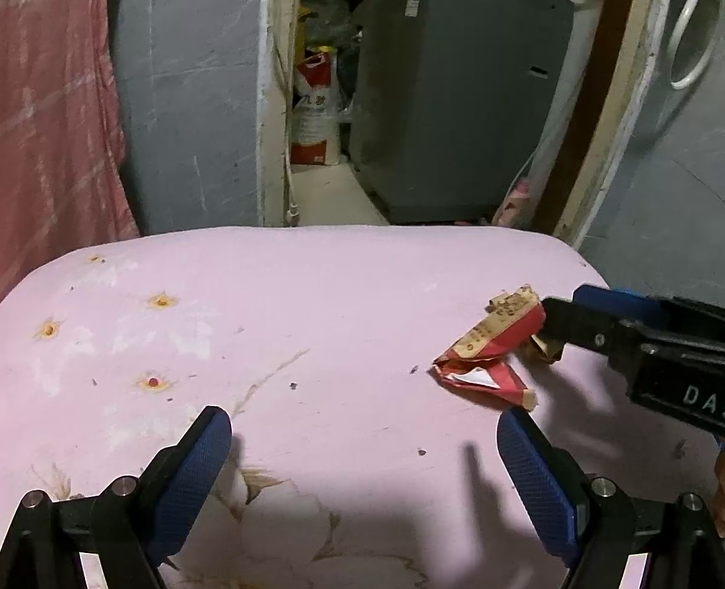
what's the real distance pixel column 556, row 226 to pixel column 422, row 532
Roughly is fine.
36 inches.
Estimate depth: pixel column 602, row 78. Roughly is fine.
23 inches.
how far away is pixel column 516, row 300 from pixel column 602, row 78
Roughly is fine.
32 inches.
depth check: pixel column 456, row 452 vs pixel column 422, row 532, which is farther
Pixel column 456, row 452.
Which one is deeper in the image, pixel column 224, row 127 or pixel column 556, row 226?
Pixel column 556, row 226.
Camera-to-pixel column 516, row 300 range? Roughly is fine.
6 inches.
